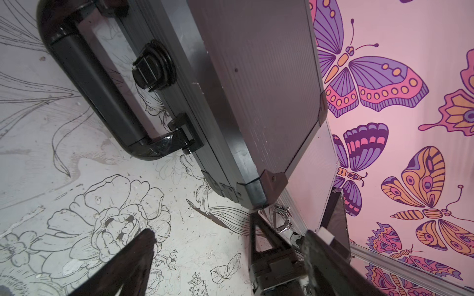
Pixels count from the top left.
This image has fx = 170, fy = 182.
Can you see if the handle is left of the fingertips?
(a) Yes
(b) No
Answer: a
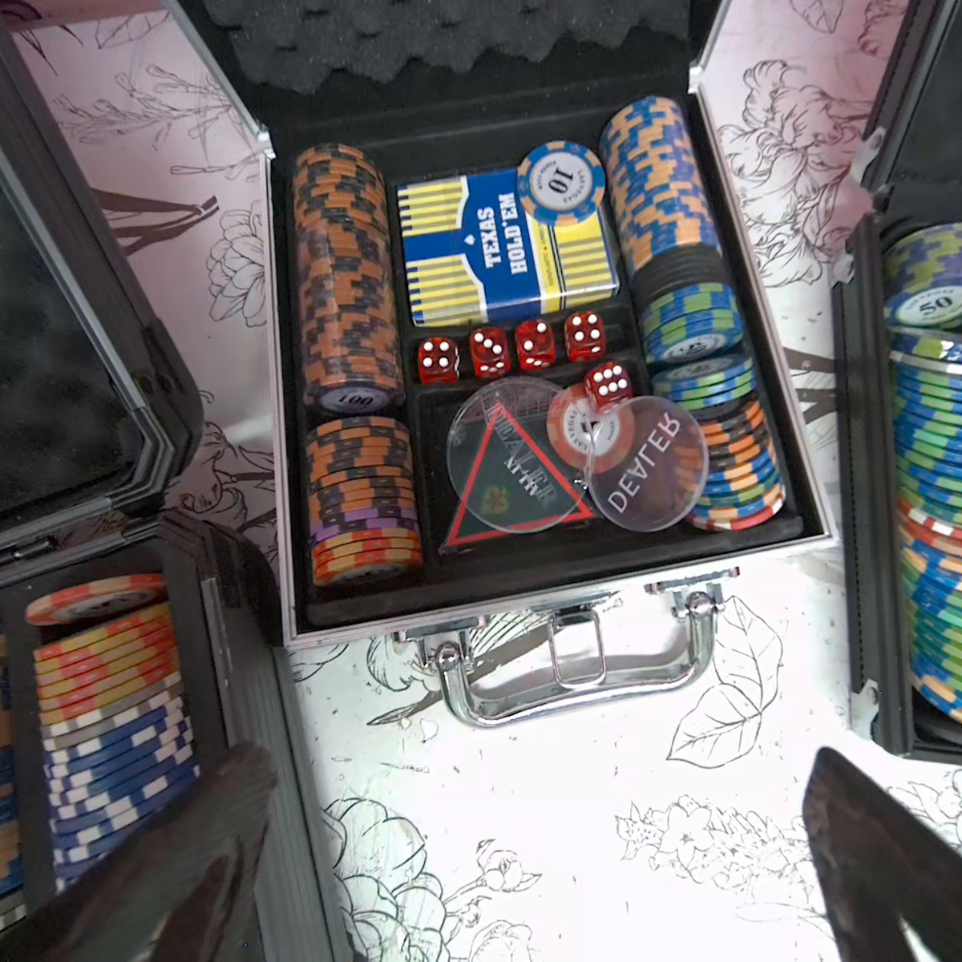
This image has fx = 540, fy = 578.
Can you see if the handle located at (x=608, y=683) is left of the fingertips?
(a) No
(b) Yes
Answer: a
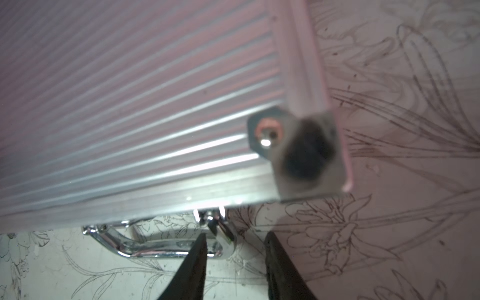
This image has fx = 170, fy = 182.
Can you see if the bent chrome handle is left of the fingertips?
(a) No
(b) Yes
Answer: b
